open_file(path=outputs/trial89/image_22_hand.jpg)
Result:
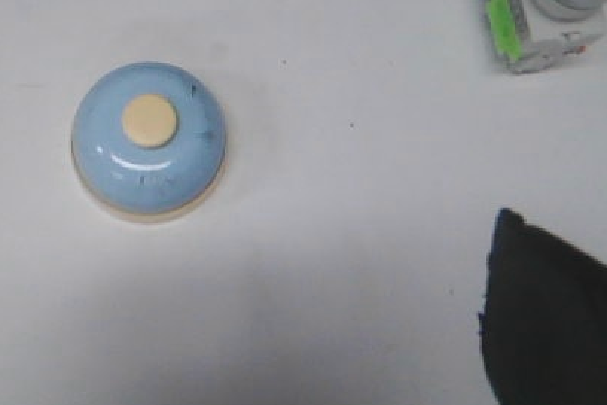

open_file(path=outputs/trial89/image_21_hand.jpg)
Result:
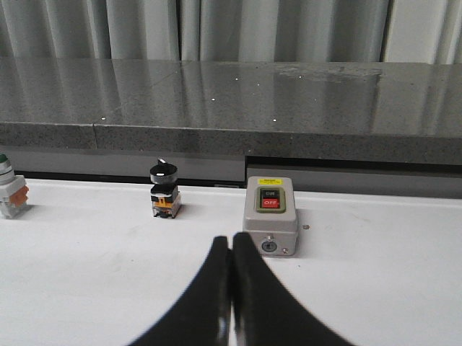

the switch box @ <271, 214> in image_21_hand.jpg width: 6 centimeters.
